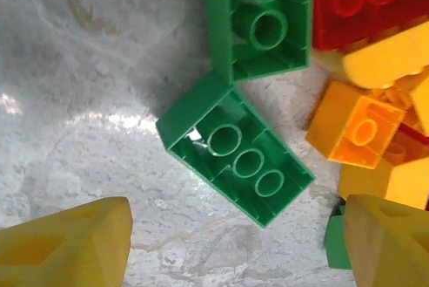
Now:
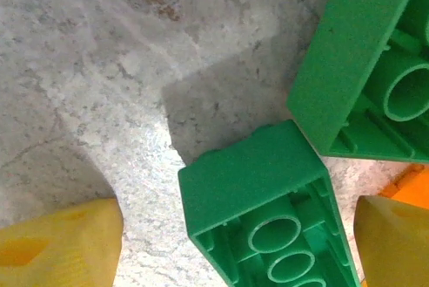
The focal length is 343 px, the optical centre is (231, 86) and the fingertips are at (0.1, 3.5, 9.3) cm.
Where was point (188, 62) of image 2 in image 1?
[136, 56]
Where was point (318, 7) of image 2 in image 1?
out of view
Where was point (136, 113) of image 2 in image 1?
[117, 99]
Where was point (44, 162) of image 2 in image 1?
[71, 147]
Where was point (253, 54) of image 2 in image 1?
[174, 38]
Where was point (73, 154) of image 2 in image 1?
[87, 137]
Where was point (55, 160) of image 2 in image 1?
[77, 143]
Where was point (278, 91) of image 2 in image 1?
[201, 57]
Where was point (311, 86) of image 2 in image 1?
[214, 46]
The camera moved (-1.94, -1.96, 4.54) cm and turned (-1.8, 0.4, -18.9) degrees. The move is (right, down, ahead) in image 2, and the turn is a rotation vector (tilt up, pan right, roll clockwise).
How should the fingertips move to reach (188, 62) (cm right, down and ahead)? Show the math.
In image 1: (136, 56)
Lens distortion: small
Without the rotation = (136, 56) rotated by (1.8, -0.4, 18.9) degrees = (150, 15)
Disparity in y = 15 − 62 = -47 px
Pixels from centre = 15 − 86 = -71 px
Depth = (focal length × move down − pixels from centre × move ahead) ÷ disparity = (343 × (-1.96) − (-71) × 4.54) ÷ (-47) = (-672.28 − (-322.34)) ÷ (-47) = -349.94 ÷ (-47) = 7.4 cm
Right of the camera = (x − centre x) × depth ÷ focal length = (188 − 231) × 7.4 ÷ 343 = -0.9 cm
Down from the camera = (y − centre y) × depth ÷ focal length = (62 − 86) × 7.4 ÷ 343 = -0.5 cm
From the fingertips = (right, down, depth) − fingertips = (-0.9, -0.5, 7.4) − (0.1, 3.5, 9.3) = (-1.0, -4.0, -1.9) cm
If I closed now, would that point be between the fingertips? no
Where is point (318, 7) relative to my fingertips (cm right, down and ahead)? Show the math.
In image 1: out of view, so can't triangulate
Depth ≈ 7.7 cm
Right of the camera = (x − centre x) × depth ÷ focal length = (318 − 231) × 7.7 ÷ 343 = 2.0 cm
Down from the camera = (y − centre y) × depth ÷ focal length = (7 − 86) × 7.7 ÷ 343 = -1.8 cm
From the fingertips = (right, down, depth) − fingertips = (2.0, -1.8, 7.7) − (0.1, 3.5, 9.3) = (1.9, -5.3, -1.6) cm
If I closed now, would that point be between the fingertips? no
